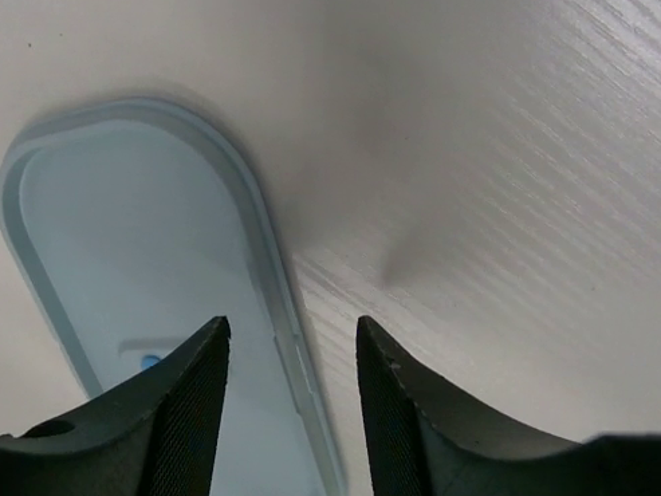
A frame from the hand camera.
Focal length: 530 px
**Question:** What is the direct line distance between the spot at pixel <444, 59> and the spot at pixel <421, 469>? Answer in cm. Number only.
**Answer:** 10

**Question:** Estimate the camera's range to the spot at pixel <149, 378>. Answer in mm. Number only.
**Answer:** 96

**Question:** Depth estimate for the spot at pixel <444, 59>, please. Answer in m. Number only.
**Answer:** 0.13

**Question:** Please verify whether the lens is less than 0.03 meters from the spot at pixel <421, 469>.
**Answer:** Nope.

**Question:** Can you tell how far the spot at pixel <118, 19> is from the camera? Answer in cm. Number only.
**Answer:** 14

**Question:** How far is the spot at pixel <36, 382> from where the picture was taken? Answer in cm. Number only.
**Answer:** 23

